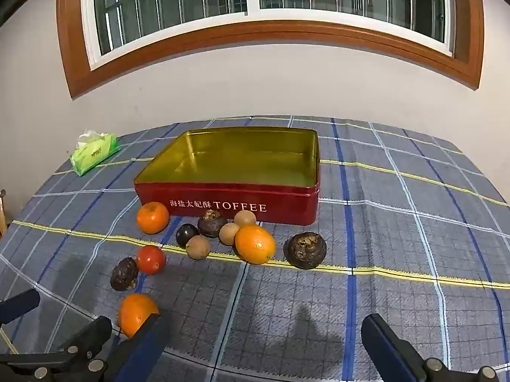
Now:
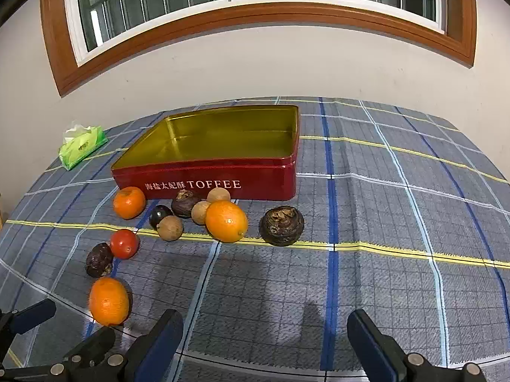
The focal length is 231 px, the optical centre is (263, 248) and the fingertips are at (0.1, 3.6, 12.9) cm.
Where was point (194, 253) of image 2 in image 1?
[223, 273]
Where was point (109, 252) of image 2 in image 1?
[135, 267]
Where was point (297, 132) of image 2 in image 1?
[317, 159]
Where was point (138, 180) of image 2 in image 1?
[162, 196]
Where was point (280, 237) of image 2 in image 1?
[306, 261]
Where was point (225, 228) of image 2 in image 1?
[255, 251]
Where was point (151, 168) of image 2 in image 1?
[176, 186]
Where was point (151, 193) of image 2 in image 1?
[175, 209]
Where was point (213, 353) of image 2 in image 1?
[245, 367]
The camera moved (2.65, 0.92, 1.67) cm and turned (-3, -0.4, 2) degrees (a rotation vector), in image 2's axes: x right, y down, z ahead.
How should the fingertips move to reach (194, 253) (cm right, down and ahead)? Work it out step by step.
In image 1: (223, 273)
Lens distortion: small
With the camera's turn undone = (223, 273) rotated by (3, 0.4, -2) degrees = (226, 262)
Parallax in x = 226 - 194 = 32 px
Pixels from centre = 226 - 263 = -37 px
Depth = (focal length * move right - pixels from centre * move ahead) / parallax = (231 * 2.65 - (-37) * 1.67) / 32 = (612.15 - (-61.79)) / 32 = 673.94 / 32 = 21.1 cm
Right of the camera: about -6.6 cm
Down from the camera: about 0.5 cm
Offset = (right, down, depth) - fingertips = (-6.6, 0.5, 21.1) - (0.1, 3.6, 12.9) = (-6.7, -3.1, 8.2) cm
Is that point where the fingertips would close? no
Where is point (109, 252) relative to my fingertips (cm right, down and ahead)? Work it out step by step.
In image 1: (135, 267)
Lens distortion: too large to triangulate
Depth by eye: about 19.5 cm
Right of the camera: about -15.6 cm
Down from the camera: about 0.4 cm
Offset = (right, down, depth) - fingertips = (-15.6, 0.4, 19.5) - (0.1, 3.6, 12.9) = (-15.7, -3.2, 6.6) cm
Is that point where the fingertips would close? no
